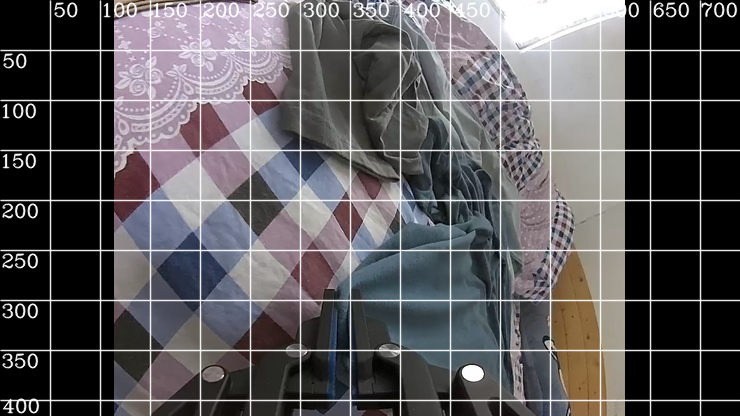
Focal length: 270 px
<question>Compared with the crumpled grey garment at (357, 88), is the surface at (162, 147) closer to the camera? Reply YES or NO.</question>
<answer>YES</answer>
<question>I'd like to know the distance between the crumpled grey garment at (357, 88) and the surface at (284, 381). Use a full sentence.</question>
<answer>Going straight from the crumpled grey garment at (357, 88) to the surface at (284, 381) covers 9.3 inches.</answer>
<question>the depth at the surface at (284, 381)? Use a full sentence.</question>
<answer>In this image, the depth of the surface at (284, 381) is roughly 2.4 inches.</answer>
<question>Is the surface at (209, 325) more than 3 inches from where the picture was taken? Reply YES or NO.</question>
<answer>YES</answer>
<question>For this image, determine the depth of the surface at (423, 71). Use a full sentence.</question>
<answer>In this image, the depth of the surface at (423, 71) is roughly 22.4 inches.</answer>
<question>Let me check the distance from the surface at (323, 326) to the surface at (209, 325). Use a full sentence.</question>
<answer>Measured point to point, the surface at (323, 326) and the surface at (209, 325) are 2.2 inches apart.</answer>
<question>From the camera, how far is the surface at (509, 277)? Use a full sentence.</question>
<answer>Relative to the camera, the surface at (509, 277) sits at a depth of 23.3 inches.</answer>
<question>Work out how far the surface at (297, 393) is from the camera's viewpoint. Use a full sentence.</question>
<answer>The camera is separated from the surface at (297, 393) by 2.4 inches.</answer>
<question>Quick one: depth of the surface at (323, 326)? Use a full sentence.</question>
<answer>The z-distance from the camera to the surface at (323, 326) is 3.6 inches.</answer>
